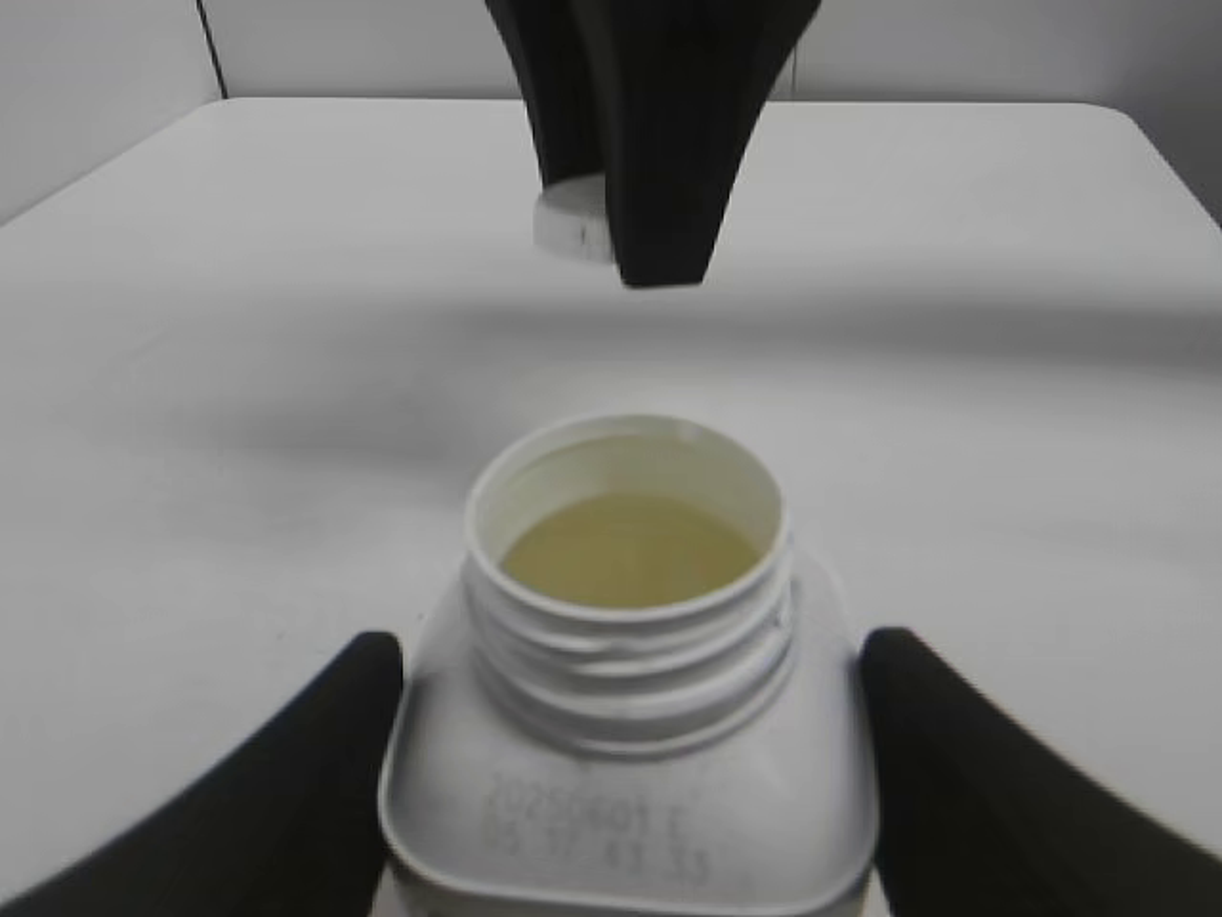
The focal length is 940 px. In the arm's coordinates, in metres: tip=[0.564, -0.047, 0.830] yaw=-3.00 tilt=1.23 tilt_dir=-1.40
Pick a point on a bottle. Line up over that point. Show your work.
Bottle: pixel (608, 753)
Spot straight below the gripper: below the image
Gap right in the image ≈ -0.002 m
Gap up in the image ≈ -0.019 m (measured in the arm's xy plane; from this camera angle, the point appears above the landing spot)
Image right, in the arm's axes = (cos(yaw), sin(yaw)) = (cos(-3.00), sin(-3.00)) = (-0.990, -0.141)
Image up, in the arm's axes = (-sin(yaw), cos(yaw)) = (0.141, -0.990)
Move = gap right · image right + gap up · image up = -0.002 · (-0.990, -0.141) + (-0.019) · (0.141, -0.990) = (-0.001, 0.019) m
New position = tip + move = (0.564, -0.047) + (-0.001, 0.019) = (0.563, -0.028) m
Distance to move = √((-0.001)² + 0.019²) = 0.019 m
Lined up before moving (within 0.02 m)? 0.019 < 0.02, so yes
